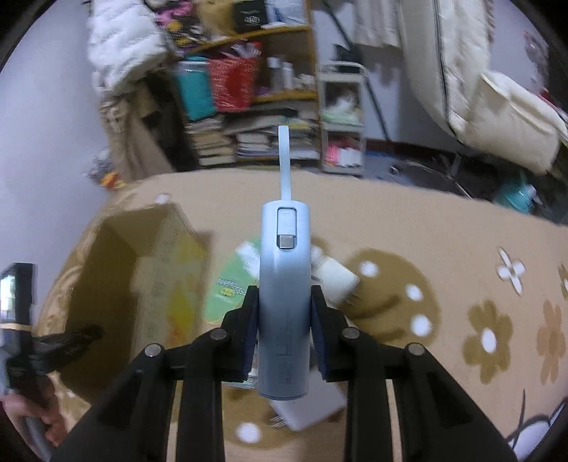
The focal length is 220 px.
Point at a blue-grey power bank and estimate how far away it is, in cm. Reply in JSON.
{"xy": [284, 302], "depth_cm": 10.3}
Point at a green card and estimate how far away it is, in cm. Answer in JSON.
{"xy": [231, 284], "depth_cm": 28.5}
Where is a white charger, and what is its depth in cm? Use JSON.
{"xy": [335, 277], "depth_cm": 25.8}
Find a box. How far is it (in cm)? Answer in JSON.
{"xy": [116, 269], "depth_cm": 26.8}
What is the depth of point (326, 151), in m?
1.000
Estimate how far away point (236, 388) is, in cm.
20.6
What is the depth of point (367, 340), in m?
0.072
